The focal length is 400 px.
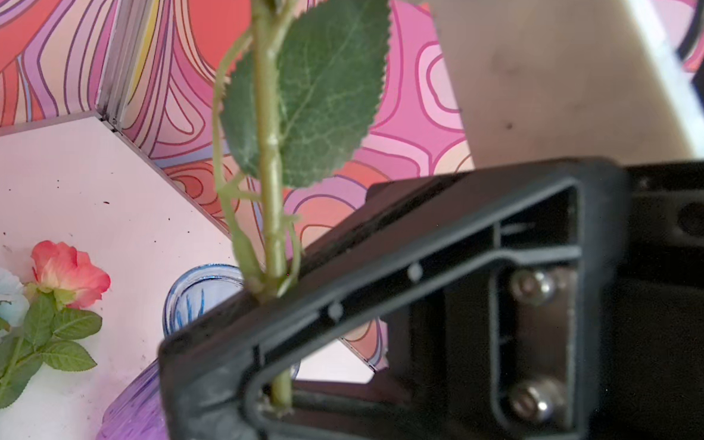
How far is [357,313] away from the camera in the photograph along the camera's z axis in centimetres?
7.2

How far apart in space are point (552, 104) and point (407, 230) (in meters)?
0.047

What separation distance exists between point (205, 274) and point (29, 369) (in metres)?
0.226

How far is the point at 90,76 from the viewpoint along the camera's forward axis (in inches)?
24.73

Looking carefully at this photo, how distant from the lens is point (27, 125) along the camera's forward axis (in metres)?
0.547

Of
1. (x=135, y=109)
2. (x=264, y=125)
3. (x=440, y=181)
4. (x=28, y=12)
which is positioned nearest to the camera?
(x=264, y=125)

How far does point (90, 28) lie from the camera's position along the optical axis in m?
0.581

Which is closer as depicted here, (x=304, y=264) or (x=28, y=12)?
(x=304, y=264)

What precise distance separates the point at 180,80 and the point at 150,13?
10.4 cm

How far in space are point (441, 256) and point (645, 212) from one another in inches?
1.53

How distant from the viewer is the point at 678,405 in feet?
0.257

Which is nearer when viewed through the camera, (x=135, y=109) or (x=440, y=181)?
(x=440, y=181)

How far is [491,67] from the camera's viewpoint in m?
0.105

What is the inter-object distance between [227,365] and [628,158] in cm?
9.0

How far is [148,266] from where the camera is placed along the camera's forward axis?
500mm

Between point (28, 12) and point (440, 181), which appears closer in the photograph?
point (440, 181)

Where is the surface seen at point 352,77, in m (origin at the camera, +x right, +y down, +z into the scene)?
(-0.001, -0.026, 0.082)

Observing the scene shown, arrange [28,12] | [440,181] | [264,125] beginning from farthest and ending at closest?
[28,12] > [440,181] > [264,125]

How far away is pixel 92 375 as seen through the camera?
14.30 inches

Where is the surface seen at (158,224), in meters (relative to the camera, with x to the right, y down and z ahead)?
(-0.295, 0.006, 0.565)

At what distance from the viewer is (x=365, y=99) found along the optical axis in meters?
0.083

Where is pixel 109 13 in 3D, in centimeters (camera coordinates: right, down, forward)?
(-38.6, -30.6, 59.8)

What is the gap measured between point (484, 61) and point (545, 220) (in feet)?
0.142
